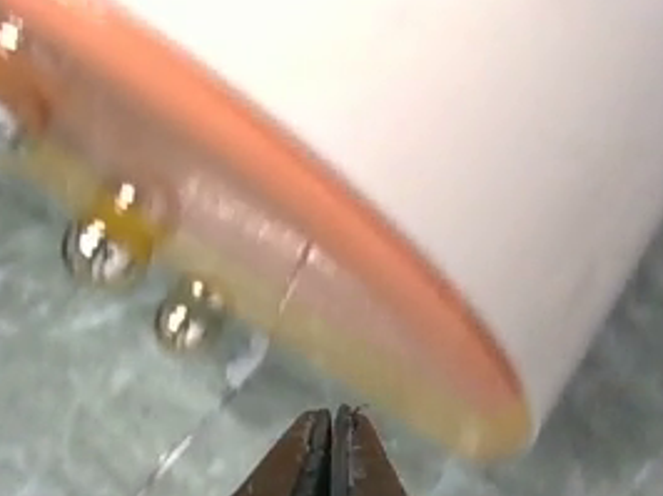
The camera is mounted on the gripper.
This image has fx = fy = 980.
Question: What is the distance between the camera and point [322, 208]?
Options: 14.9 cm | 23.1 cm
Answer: 14.9 cm

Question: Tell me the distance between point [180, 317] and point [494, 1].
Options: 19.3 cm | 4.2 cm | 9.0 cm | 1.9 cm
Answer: 19.3 cm

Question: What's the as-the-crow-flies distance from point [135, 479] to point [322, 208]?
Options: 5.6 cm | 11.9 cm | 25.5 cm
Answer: 25.5 cm

